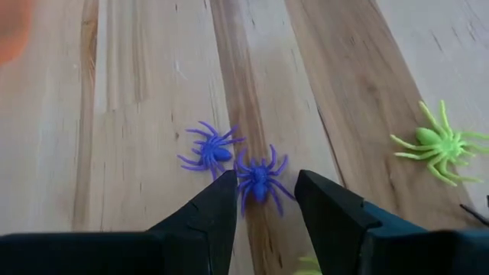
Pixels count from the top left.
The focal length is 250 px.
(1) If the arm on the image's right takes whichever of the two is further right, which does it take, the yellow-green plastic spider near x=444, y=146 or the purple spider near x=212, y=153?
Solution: The yellow-green plastic spider
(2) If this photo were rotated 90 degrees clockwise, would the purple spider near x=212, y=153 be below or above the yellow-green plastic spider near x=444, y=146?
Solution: Above
